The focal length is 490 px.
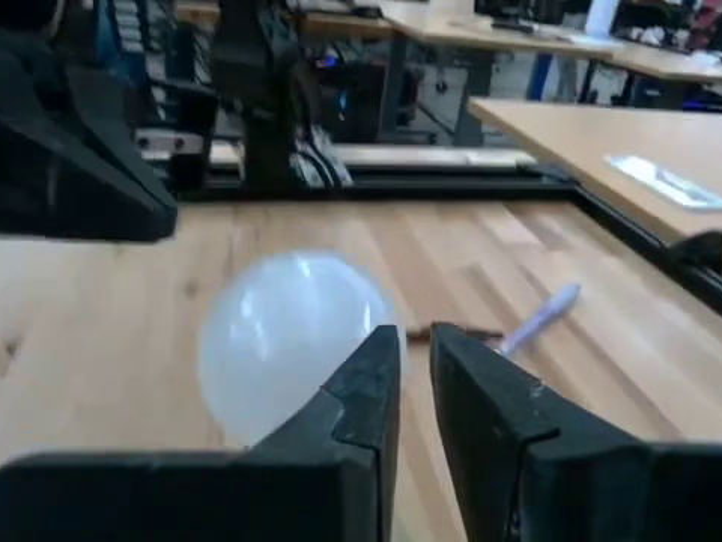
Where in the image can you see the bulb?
(288, 350)

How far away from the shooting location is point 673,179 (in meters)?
0.68

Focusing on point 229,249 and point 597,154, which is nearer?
point 229,249

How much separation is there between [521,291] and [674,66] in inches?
92.90

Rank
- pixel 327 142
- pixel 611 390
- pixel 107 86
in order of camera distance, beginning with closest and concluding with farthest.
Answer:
1. pixel 107 86
2. pixel 611 390
3. pixel 327 142

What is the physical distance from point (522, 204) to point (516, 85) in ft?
10.60

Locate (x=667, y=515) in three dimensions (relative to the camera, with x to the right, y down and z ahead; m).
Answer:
(0.022, 0.018, 0.035)

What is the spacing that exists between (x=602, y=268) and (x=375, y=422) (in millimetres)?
455

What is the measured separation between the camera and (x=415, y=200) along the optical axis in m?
0.55

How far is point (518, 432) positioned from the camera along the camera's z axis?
0.06 m

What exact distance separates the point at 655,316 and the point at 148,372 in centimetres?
38.8

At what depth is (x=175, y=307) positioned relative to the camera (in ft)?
1.15

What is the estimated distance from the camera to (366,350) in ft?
0.29

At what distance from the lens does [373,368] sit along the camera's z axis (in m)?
0.08

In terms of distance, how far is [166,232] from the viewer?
0.15 meters

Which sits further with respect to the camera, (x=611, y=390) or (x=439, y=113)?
(x=439, y=113)

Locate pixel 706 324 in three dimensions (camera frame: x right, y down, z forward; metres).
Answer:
(0.287, 0.044, 0.396)

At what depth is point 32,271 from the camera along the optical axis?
372mm
